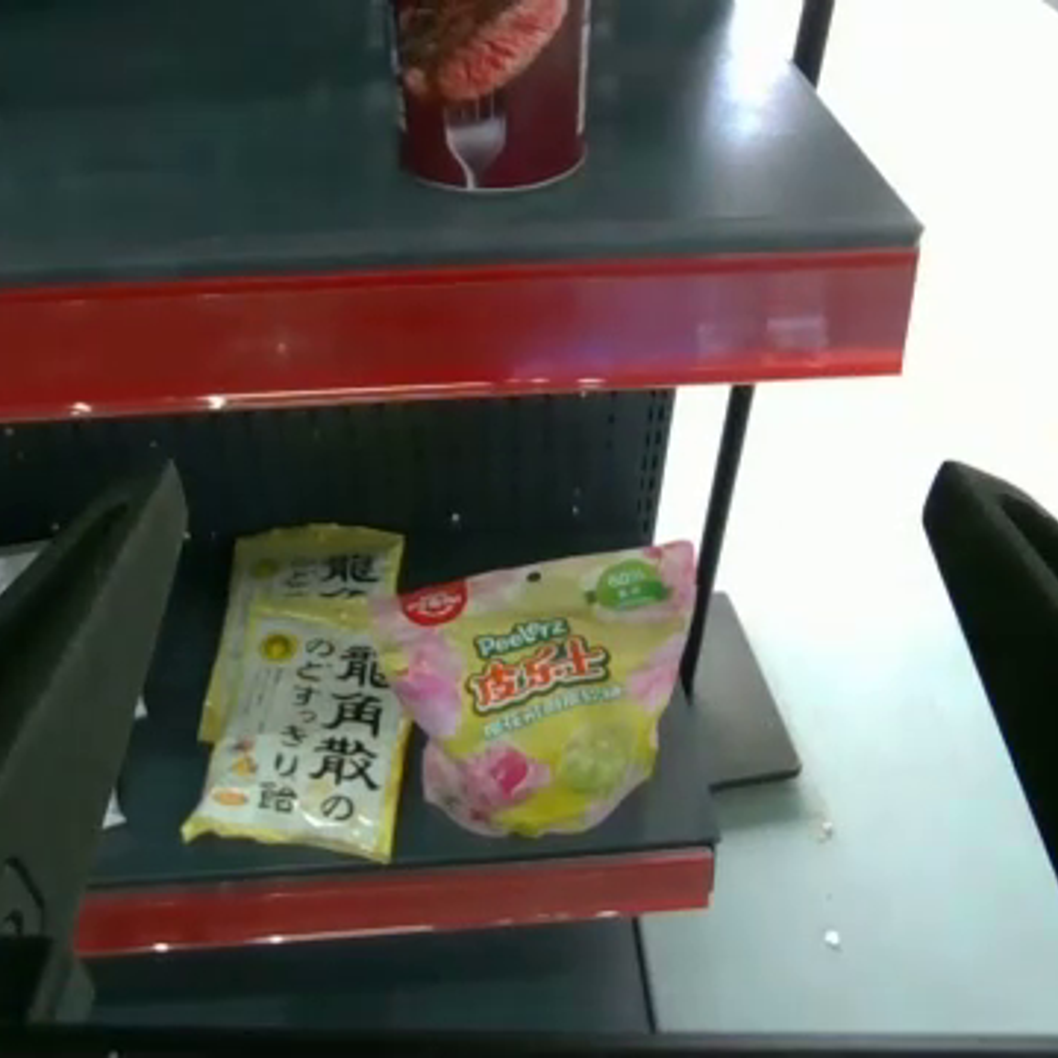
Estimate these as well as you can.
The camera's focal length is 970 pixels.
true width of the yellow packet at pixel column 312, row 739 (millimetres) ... 119
